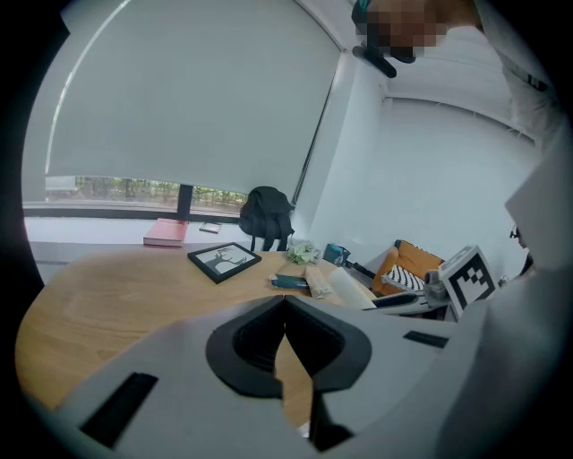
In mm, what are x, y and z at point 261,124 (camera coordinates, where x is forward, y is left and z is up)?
(738, 136, 700)

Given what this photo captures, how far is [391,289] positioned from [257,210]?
1301 mm

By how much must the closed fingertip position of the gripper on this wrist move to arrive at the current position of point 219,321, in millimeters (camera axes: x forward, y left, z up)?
(-44, 44, 2)

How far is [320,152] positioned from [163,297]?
134.0 centimetres

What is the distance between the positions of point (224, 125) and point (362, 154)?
1469 mm

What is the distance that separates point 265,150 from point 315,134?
1.918 ft

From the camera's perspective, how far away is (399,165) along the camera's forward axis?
4.391 feet

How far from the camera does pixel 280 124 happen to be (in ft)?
2.685

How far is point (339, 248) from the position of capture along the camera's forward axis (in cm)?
146.4

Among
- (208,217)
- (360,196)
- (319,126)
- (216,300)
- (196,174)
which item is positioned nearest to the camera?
(216,300)

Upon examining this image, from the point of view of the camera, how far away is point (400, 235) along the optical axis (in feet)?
4.479

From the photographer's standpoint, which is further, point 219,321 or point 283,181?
point 283,181

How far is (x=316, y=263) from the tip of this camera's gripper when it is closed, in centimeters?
50.3

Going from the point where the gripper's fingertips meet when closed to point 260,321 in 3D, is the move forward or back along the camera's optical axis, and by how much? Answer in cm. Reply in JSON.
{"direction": "back", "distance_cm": 3.5}

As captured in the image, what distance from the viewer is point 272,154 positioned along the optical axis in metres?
0.891

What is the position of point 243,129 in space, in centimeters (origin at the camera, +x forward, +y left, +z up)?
(68.3, 23.9, 61.6)

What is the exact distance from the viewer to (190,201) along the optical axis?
687 mm

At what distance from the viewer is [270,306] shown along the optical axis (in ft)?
0.288

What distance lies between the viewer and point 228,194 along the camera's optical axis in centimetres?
92.7

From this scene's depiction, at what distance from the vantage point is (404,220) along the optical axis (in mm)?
1336

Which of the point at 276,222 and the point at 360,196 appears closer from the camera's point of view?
the point at 276,222

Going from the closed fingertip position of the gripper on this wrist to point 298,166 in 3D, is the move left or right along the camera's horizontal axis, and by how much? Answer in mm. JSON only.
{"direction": "right", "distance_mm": 128}

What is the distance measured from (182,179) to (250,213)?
44.0 cm

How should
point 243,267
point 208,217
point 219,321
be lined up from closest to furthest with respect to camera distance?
point 219,321 < point 243,267 < point 208,217

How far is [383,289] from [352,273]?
614mm

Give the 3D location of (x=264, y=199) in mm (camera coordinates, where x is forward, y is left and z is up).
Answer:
(855, 118, 210)

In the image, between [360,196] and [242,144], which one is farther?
[360,196]
